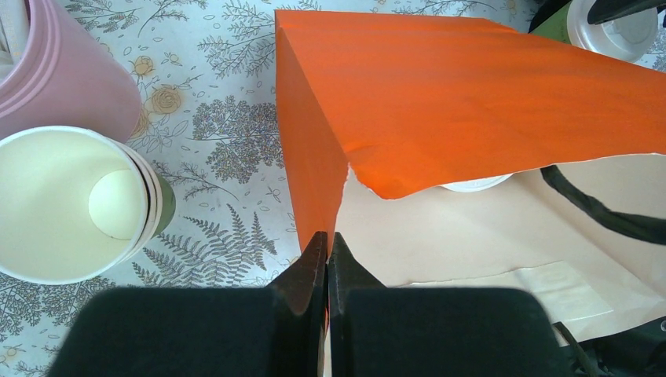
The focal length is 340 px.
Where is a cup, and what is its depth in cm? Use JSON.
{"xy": [84, 212], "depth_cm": 27.2}
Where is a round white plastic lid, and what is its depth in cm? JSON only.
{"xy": [620, 38], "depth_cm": 31.1}
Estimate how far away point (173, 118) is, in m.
0.334
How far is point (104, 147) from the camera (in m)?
0.213
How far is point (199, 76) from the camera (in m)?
0.341
